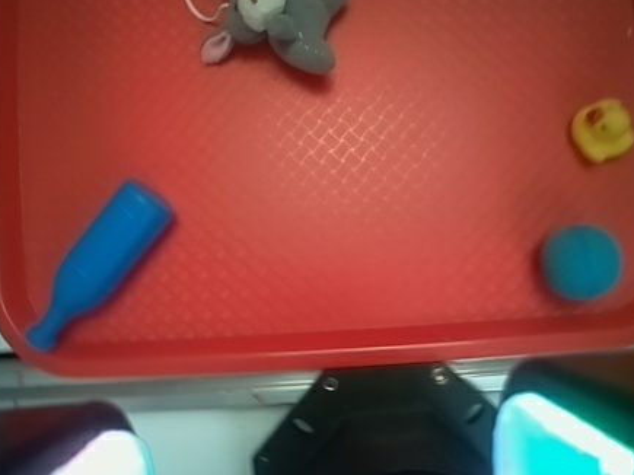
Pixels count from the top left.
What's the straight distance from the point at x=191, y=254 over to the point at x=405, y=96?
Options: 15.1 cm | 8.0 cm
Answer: 15.1 cm
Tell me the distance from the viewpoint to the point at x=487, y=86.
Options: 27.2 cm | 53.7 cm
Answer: 27.2 cm
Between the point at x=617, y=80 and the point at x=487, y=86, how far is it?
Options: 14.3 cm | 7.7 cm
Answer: 7.7 cm
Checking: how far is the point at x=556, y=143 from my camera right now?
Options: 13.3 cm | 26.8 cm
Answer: 26.8 cm
